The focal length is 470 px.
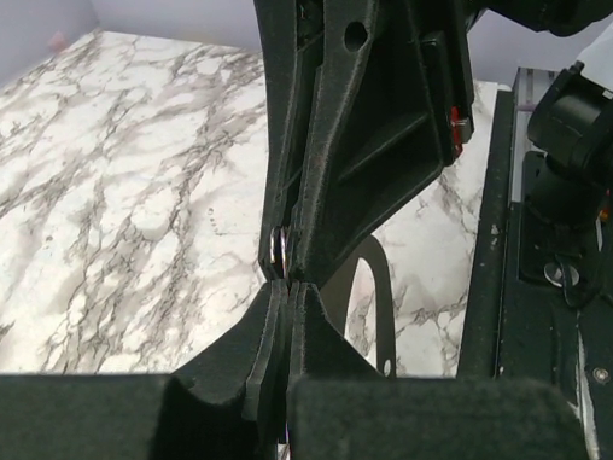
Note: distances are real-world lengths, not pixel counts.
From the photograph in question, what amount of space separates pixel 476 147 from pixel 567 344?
275 mm

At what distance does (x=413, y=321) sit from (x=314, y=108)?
0.947ft

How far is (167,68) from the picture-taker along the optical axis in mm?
747

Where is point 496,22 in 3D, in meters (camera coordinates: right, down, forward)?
(0.267, -0.292, 0.658)

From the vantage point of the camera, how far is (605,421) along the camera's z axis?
1.105 feet

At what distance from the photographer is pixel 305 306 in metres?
0.118

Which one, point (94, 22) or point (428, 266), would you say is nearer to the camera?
point (428, 266)

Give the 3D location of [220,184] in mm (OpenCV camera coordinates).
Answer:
(-98, -52, 542)

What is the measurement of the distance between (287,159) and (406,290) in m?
0.298

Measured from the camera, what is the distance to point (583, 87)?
383 millimetres

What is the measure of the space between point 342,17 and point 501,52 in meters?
0.631

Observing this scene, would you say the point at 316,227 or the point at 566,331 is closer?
the point at 316,227

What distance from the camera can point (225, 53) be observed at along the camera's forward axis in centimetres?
77.6

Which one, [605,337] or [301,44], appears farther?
[605,337]

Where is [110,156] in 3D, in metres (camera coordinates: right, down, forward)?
(-0.243, -0.091, 0.587)

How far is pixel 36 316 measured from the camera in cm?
42.1

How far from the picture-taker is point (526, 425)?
0.102 ft

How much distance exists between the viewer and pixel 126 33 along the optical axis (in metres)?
0.873

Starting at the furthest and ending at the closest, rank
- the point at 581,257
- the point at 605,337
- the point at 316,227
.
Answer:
the point at 581,257 → the point at 605,337 → the point at 316,227

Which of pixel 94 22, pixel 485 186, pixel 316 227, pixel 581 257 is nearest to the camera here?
pixel 316 227

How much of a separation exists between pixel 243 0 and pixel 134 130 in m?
0.301

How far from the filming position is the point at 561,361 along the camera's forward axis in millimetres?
373

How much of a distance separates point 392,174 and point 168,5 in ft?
2.549
